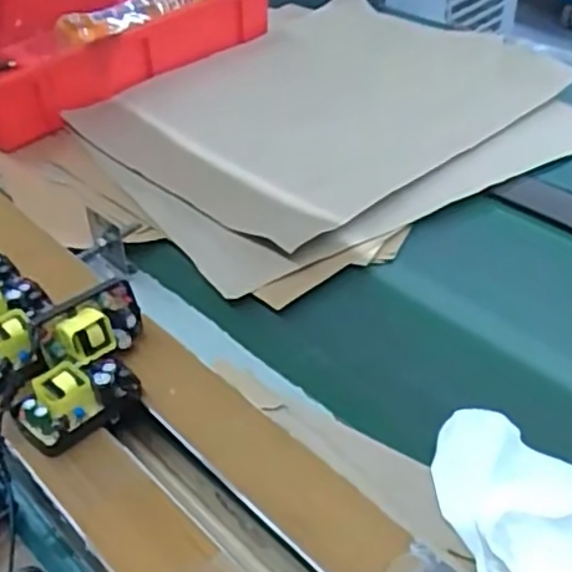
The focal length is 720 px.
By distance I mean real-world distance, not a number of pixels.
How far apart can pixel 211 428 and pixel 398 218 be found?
1.021 ft

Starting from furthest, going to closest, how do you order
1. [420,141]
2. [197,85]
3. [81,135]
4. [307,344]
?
1. [420,141]
2. [197,85]
3. [81,135]
4. [307,344]

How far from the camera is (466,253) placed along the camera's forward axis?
2.113 ft

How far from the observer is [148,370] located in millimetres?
454

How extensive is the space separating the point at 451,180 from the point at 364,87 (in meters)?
0.37

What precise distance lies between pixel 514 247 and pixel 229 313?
0.27 m

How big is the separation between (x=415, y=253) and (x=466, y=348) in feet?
0.40

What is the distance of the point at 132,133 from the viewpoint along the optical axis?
30.74 inches

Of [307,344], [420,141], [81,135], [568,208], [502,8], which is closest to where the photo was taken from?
[307,344]

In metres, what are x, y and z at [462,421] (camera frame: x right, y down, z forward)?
(0.109, 0.084, 0.440)

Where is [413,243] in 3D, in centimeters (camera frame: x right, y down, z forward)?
(11.3, -3.7, 64.9)

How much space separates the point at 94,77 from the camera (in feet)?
2.81

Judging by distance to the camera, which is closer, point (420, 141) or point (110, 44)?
point (110, 44)

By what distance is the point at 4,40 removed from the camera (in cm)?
101.1

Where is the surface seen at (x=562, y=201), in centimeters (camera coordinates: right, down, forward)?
(26.1, -7.9, 69.1)

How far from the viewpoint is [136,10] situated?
2.966 ft

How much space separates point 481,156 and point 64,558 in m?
0.53

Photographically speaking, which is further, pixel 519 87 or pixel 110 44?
pixel 519 87

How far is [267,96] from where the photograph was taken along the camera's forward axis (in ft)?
3.28

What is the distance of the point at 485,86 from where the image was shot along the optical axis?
3.257ft

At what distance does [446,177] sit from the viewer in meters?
0.69

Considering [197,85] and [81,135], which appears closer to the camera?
[81,135]

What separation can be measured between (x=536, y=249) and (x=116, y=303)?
385mm
